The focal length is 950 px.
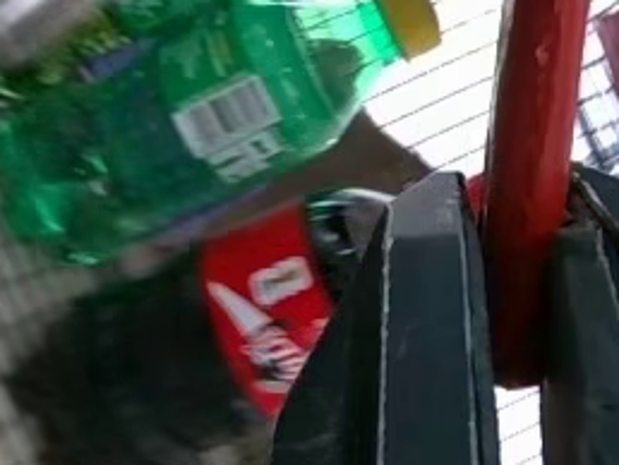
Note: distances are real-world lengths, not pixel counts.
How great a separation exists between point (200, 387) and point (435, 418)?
21.0 cm

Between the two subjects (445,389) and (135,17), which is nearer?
(445,389)

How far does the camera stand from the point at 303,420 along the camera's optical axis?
0.07m

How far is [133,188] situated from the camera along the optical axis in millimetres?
314

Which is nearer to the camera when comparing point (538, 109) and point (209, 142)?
point (538, 109)

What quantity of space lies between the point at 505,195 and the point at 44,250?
271 mm

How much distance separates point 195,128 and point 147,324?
0.07 m

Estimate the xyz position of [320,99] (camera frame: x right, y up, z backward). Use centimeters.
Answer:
(0.4, 4.3, -30.7)

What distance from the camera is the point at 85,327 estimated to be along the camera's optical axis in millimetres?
290

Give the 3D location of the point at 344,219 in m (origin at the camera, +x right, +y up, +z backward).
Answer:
(0.010, 0.004, -0.272)

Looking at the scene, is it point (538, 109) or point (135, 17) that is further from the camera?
point (135, 17)

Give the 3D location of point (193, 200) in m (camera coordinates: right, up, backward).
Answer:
(-0.038, 0.011, -0.319)

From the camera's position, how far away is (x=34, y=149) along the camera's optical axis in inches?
12.58

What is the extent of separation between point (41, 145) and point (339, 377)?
267mm

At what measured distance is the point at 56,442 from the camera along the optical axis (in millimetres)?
285

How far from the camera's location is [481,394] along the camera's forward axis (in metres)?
0.07

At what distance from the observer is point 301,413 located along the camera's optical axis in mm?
69

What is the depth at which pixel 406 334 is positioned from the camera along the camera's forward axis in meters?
0.07

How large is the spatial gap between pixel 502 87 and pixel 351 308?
22 mm

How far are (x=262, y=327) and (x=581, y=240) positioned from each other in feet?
0.61

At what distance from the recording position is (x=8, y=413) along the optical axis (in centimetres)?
27.5
